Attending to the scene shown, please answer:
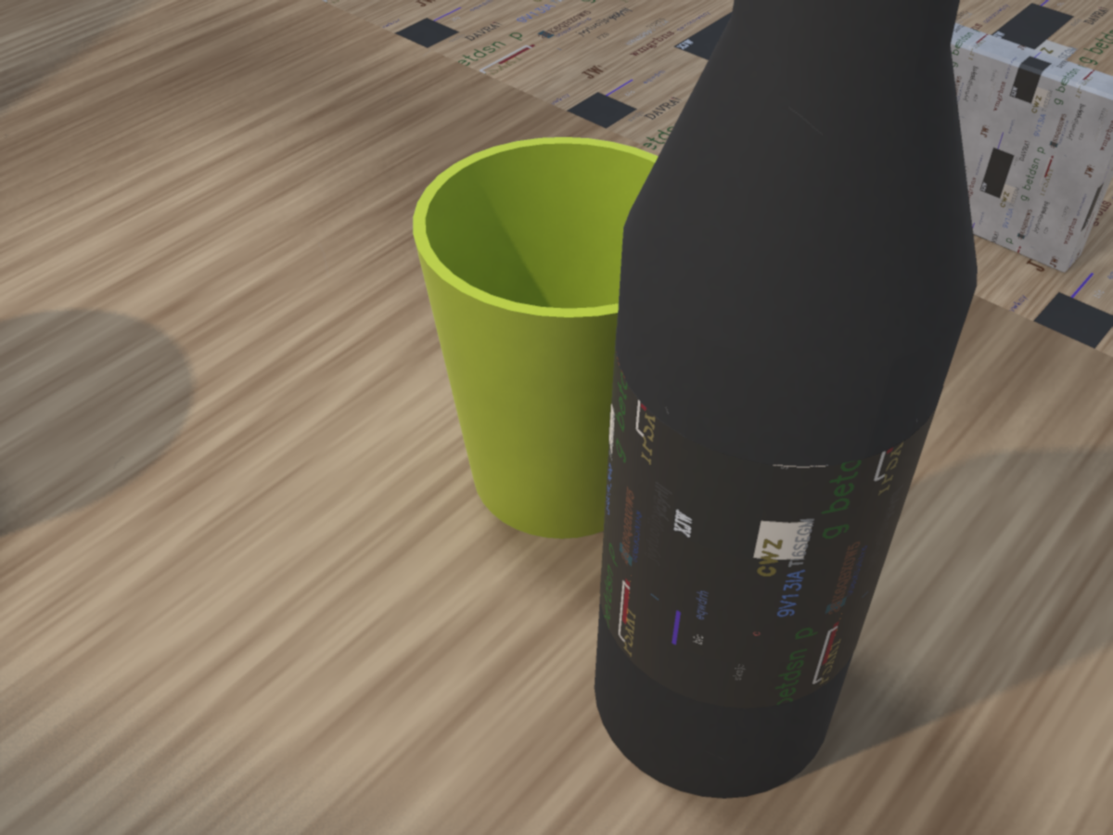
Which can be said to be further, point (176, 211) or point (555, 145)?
point (176, 211)

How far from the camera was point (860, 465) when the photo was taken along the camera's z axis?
197 mm

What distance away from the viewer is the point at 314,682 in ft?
0.973

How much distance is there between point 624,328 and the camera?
20.4cm

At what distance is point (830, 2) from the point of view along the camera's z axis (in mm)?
154

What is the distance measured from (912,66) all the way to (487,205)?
0.167 metres

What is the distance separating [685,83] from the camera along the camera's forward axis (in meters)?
1.921

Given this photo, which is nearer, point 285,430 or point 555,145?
point 555,145

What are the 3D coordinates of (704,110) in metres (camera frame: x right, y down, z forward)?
(0.022, -0.046, 0.176)

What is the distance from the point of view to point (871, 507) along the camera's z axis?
0.682 feet

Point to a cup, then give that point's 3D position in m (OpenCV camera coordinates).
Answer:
(527, 355), at (-0.007, -0.014, 0.271)

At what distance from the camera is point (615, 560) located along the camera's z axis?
0.797 ft

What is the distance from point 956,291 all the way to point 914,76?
0.122 ft

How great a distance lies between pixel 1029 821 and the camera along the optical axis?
27.2 centimetres

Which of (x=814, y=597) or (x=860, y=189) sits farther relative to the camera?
(x=814, y=597)

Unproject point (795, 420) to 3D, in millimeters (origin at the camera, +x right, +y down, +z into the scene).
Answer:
(38, 1, 187)

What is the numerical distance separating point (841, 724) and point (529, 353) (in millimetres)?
121

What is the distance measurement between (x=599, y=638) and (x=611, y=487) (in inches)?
2.21
